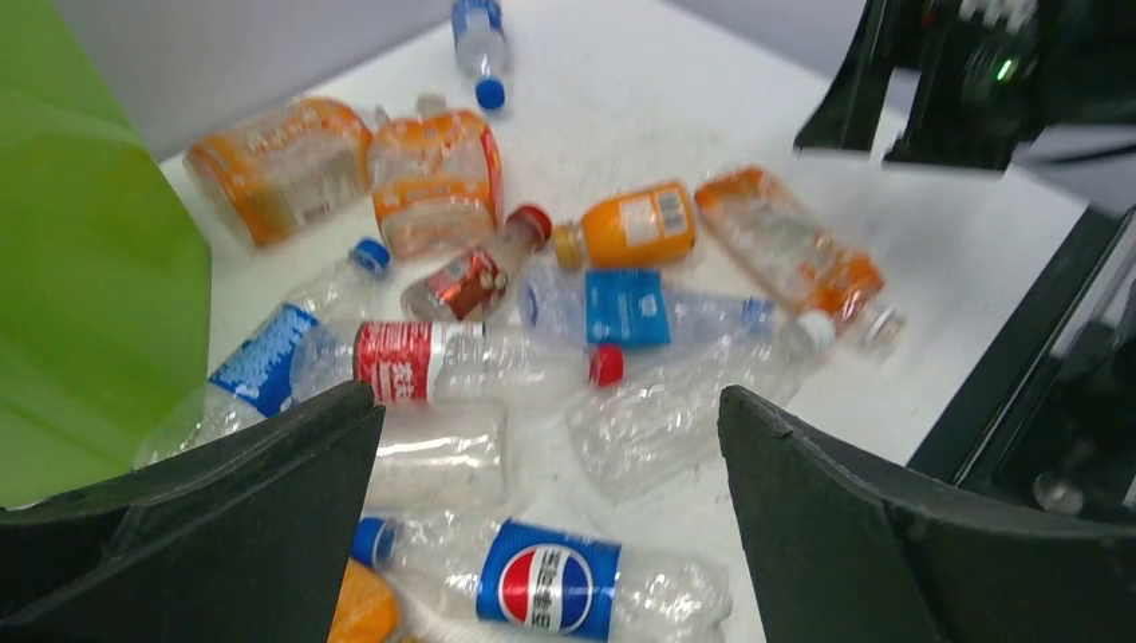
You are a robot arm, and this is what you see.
Which way should the orange-label bottle at pixel 277,168 slide to reach the farther side edge of the photo, right or left? Answer: right
Suppose a robot labels objects in order along a horizontal pass, and the stubby orange bottle at pixel 636,233 gets an earlier label than the orange-label bottle at pixel 277,168. Did it start at the right or left? Answer: right
